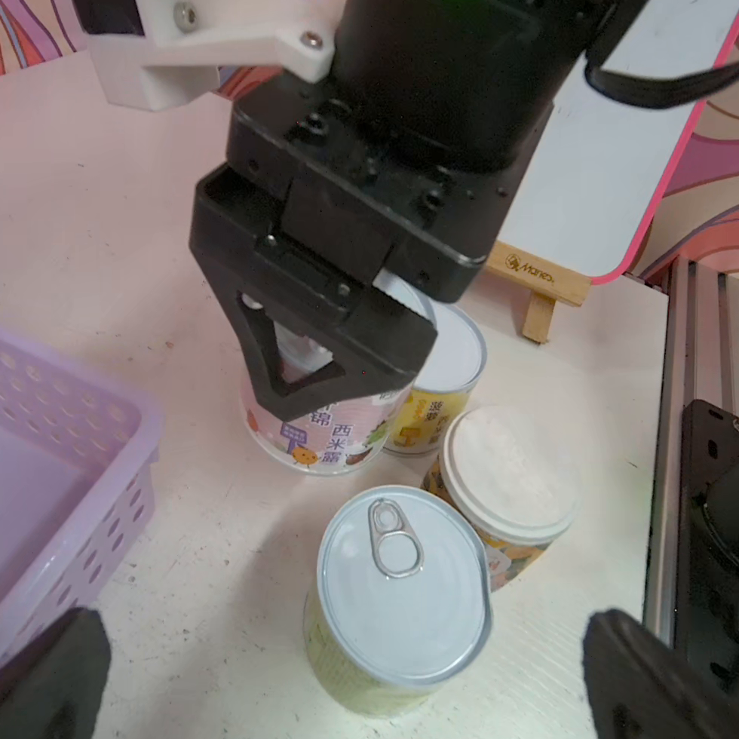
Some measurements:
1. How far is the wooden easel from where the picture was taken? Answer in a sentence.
In camera coordinates, the wooden easel has a depth of 36.4 cm.
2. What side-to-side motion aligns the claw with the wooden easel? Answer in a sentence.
The left/right displacement of the wooden easel relative to the tool tip is 15.2 cm right.
